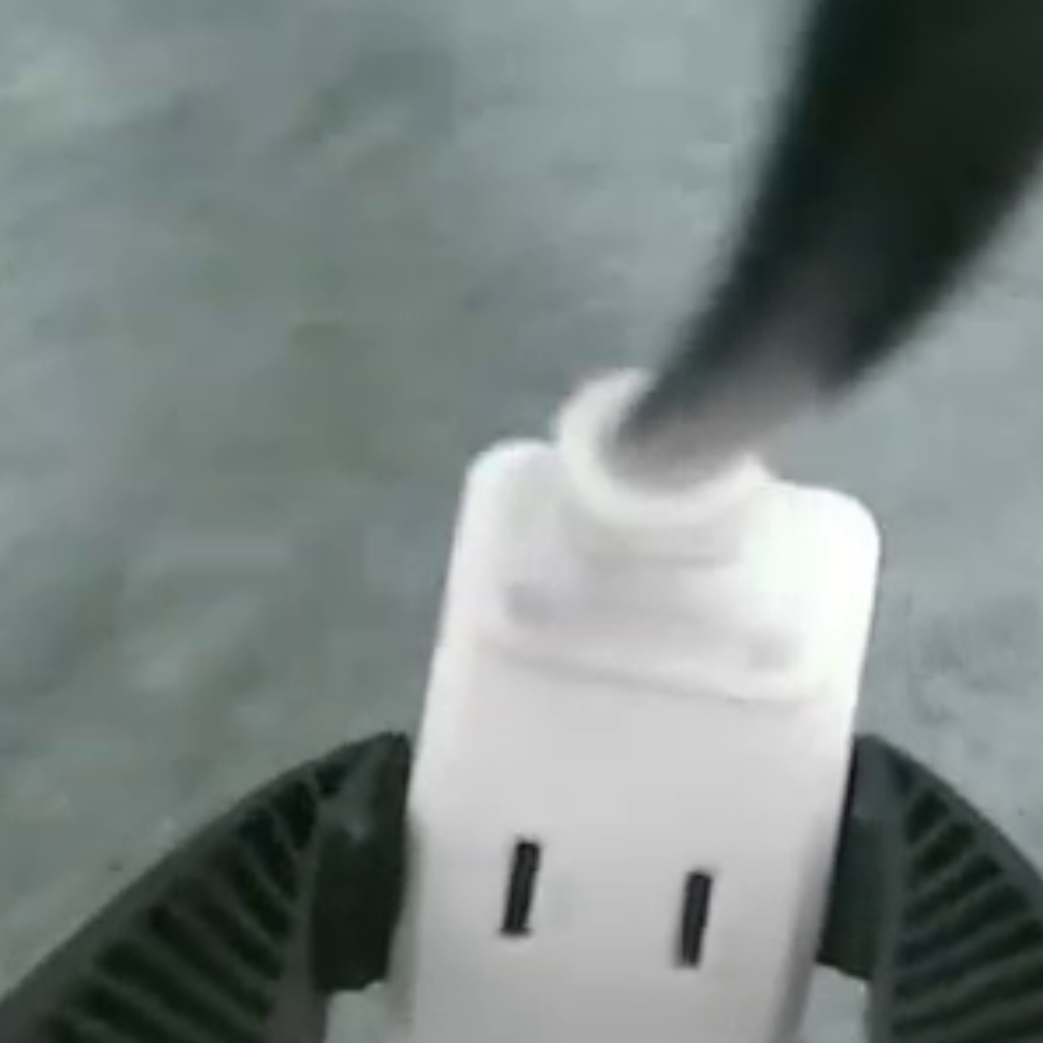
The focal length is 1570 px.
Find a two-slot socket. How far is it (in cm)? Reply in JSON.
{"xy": [624, 855], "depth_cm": 12.0}
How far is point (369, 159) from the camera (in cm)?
18.7
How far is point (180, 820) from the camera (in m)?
0.164
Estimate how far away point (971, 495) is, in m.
0.195
